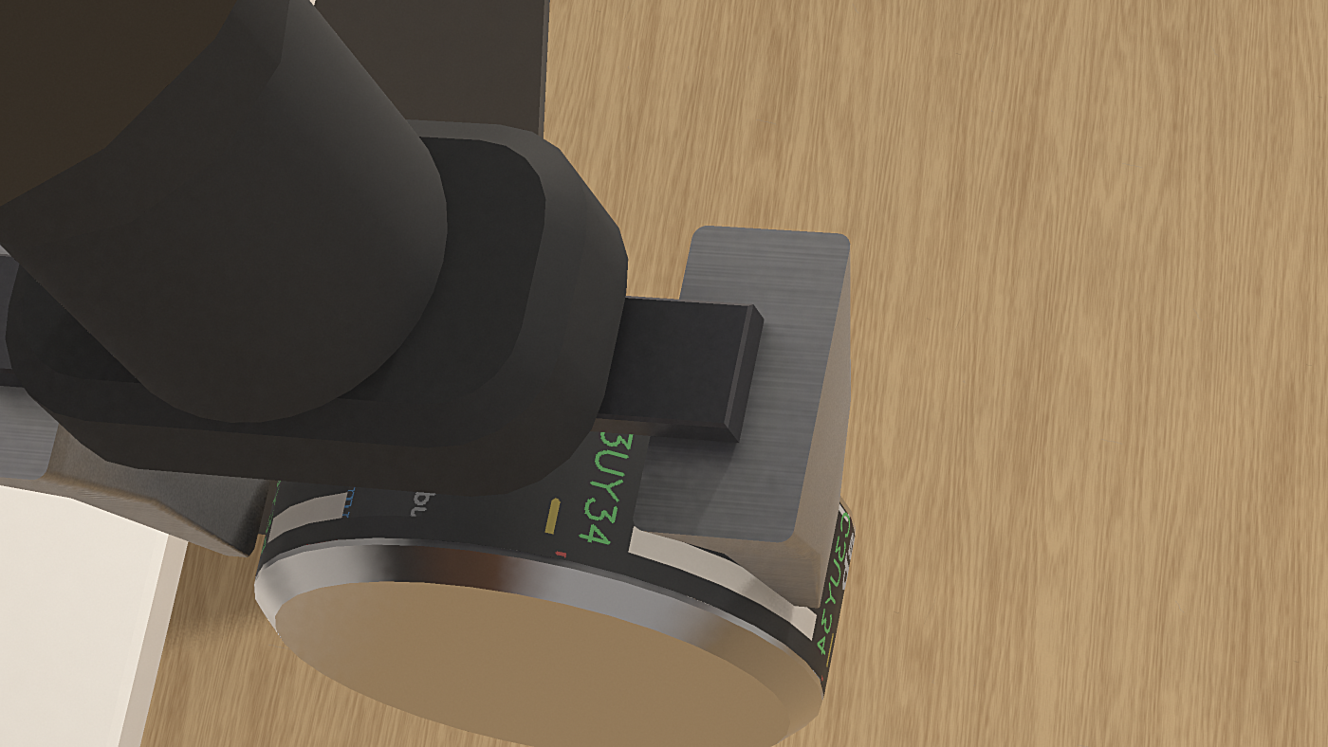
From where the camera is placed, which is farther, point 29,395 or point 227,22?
point 29,395

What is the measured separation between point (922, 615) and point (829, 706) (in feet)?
0.199

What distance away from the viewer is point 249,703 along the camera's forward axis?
1.961 meters

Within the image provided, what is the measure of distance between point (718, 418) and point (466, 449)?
3.5 cm

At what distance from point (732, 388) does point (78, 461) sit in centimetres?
9.9

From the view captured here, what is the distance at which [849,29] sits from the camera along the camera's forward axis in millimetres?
2227

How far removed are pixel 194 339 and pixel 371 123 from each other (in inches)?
1.34

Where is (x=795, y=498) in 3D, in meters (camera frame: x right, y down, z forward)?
(0.017, 0.016, 0.646)

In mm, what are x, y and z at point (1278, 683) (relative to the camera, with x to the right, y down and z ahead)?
(243, 123, 1994)

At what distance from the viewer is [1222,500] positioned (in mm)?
2056

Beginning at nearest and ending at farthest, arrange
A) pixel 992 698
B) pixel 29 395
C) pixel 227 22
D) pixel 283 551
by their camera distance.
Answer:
pixel 227 22 → pixel 29 395 → pixel 283 551 → pixel 992 698

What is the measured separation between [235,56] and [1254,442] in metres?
1.540

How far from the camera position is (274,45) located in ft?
1.883

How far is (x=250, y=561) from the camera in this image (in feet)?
6.589

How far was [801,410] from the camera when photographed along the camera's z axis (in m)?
0.651

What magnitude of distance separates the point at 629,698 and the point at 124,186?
0.193 metres

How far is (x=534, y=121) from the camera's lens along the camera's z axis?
1825mm

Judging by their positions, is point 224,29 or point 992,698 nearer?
point 224,29

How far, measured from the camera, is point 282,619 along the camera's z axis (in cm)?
73.6

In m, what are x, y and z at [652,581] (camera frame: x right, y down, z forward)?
(-0.002, 0.029, 0.702)

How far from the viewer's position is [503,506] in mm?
702

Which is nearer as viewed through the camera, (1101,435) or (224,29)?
(224,29)

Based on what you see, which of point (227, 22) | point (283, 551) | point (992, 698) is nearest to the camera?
point (227, 22)
